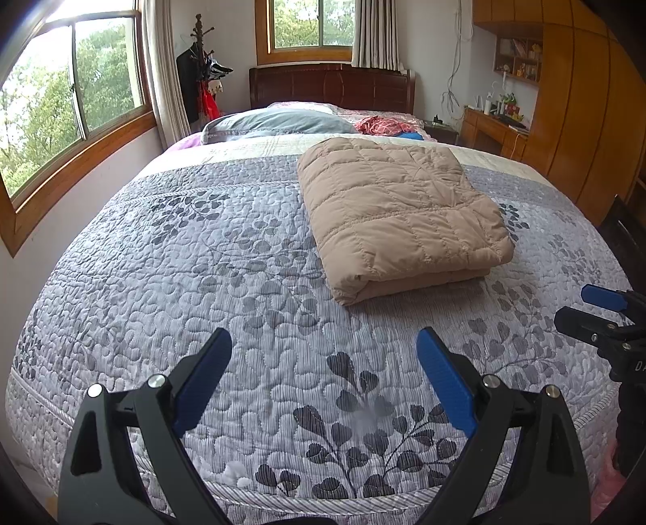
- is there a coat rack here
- yes
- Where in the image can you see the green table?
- I don't see any green table in this image.
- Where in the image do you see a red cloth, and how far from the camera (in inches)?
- (384, 125), 57.9 in
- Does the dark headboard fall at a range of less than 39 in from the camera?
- no
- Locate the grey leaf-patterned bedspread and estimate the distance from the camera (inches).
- (202, 262), 12.5 in
